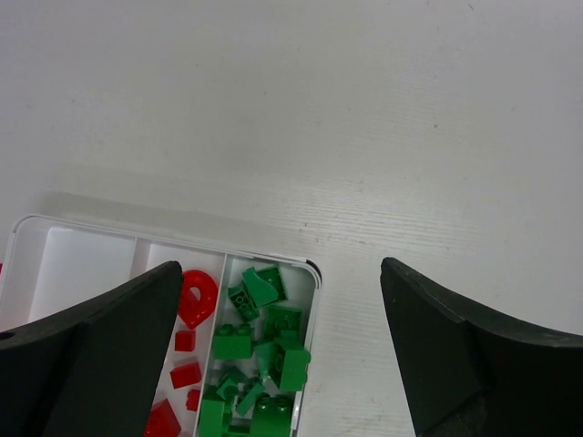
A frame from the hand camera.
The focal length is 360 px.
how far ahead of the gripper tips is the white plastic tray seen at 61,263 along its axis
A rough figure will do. 11 cm
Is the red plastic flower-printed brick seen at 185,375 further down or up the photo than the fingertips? down
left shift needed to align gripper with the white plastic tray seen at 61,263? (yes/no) yes
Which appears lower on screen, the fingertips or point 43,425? point 43,425
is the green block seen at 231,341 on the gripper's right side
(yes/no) no
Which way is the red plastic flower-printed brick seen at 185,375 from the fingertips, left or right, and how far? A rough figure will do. left 9 cm
